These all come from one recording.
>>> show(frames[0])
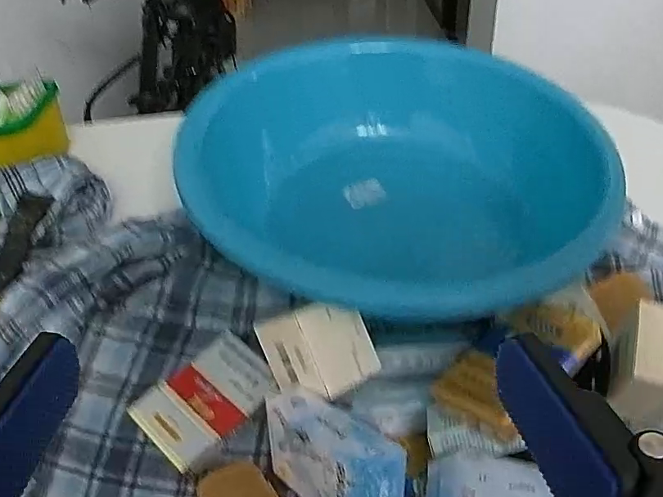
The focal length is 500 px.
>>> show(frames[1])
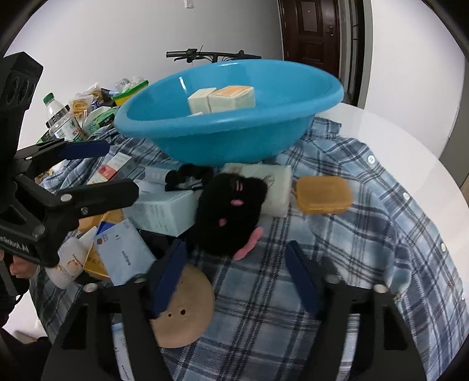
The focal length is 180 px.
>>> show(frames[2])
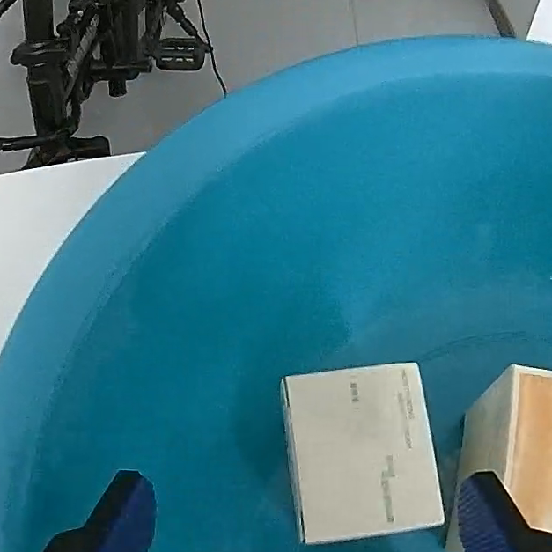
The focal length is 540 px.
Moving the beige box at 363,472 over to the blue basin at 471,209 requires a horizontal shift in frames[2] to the right.
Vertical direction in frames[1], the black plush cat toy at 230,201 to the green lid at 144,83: up.
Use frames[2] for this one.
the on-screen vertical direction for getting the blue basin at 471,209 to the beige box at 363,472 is down
